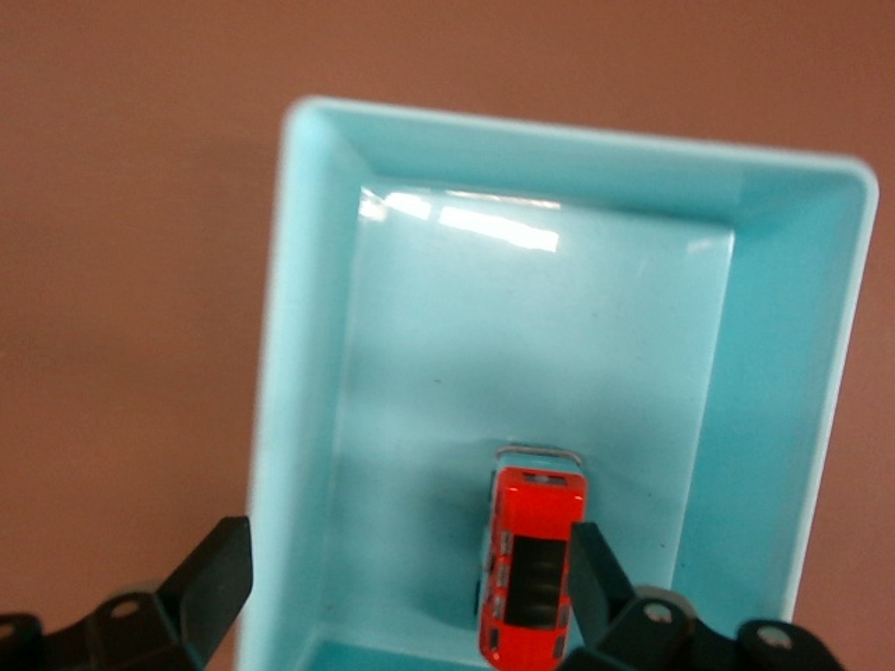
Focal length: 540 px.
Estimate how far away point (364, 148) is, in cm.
28.4
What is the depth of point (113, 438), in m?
0.35
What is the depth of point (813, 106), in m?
0.31
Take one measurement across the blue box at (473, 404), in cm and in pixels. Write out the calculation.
Real span: about 24.5 cm
Opposite edges: (261, 382), (827, 441)
Apparent span = sqrt((827 - 261)^2 + (441 - 382)^2) = 569 px
